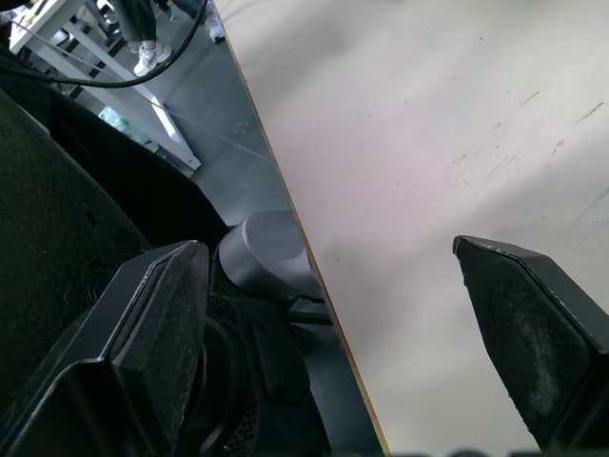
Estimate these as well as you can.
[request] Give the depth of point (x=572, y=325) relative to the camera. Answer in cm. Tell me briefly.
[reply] The camera sees point (x=572, y=325) at a depth of 6.2 centimetres.
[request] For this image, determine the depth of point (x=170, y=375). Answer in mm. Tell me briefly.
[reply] The depth of point (x=170, y=375) is 69 millimetres.
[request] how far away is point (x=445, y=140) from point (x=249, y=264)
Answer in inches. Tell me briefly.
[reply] Taking depth into account, point (x=249, y=264) and point (x=445, y=140) are 8.7 inches apart.
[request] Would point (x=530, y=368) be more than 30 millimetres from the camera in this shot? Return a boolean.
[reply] true
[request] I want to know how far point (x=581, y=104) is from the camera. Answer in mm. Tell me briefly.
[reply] From where the picture was taken, point (x=581, y=104) is about 139 millimetres away.
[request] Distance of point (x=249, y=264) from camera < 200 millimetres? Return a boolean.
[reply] false
